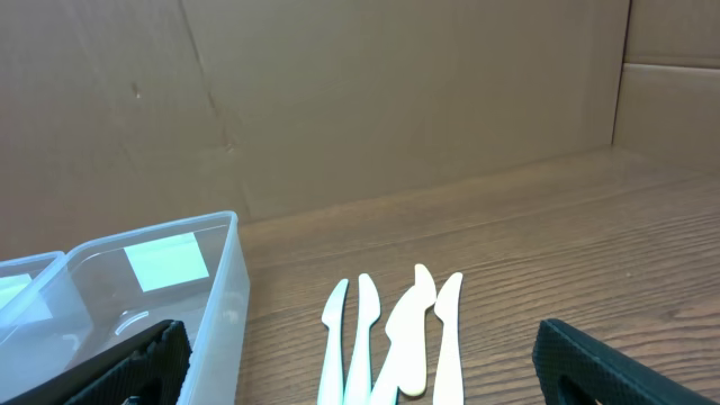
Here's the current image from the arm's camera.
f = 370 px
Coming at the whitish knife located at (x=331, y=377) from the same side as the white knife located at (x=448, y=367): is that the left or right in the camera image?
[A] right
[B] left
A
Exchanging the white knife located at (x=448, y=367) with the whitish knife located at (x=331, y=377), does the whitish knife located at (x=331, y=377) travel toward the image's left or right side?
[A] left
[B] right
B
